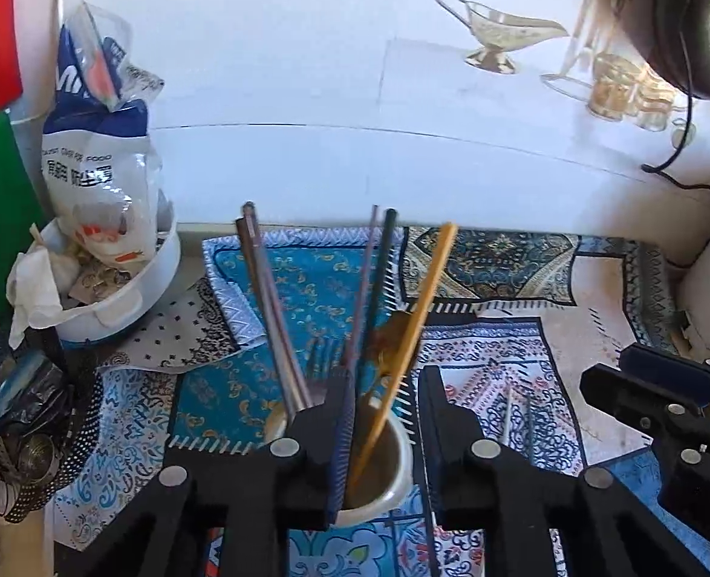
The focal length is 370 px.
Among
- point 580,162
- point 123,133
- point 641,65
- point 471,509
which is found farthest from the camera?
point 580,162

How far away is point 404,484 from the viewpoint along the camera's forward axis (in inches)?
7.91

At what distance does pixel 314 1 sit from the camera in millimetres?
243

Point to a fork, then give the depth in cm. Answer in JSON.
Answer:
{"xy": [322, 358], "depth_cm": 36.2}

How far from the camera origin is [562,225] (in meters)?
0.42

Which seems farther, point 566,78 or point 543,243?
point 543,243

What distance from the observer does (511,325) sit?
15.90 inches

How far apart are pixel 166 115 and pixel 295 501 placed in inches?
14.83

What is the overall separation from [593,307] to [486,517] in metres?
0.48

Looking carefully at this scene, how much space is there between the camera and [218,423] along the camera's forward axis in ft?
1.00

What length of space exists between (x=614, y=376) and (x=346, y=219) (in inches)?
13.44

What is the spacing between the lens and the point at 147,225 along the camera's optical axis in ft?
0.93

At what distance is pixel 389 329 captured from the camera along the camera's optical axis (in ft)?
0.72

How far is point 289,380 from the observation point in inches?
8.57

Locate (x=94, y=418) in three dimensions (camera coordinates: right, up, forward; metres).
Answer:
(-0.230, -0.112, 0.251)

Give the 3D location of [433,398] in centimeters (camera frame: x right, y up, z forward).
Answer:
(2.1, -3.0, 9.7)

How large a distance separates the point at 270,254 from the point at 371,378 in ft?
0.78

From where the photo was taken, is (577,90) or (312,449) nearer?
(312,449)
